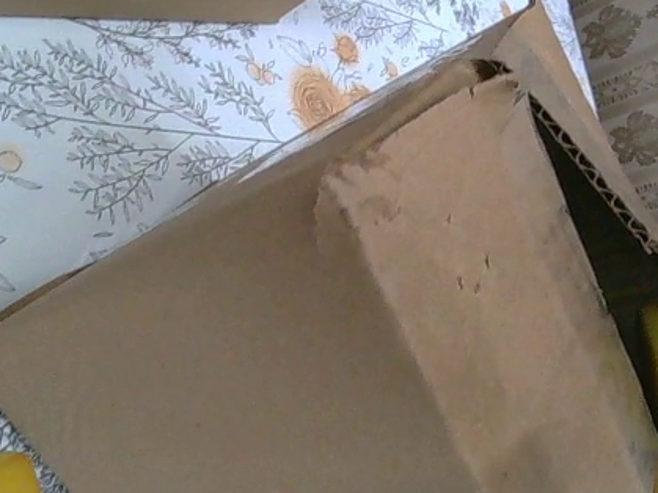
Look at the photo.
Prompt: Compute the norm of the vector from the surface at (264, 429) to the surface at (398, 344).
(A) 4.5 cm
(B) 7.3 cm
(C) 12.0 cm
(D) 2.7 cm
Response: A

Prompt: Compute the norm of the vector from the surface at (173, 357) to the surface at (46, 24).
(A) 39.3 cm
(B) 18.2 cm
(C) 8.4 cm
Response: B

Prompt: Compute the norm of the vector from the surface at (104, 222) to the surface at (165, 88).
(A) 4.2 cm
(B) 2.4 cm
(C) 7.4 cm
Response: C

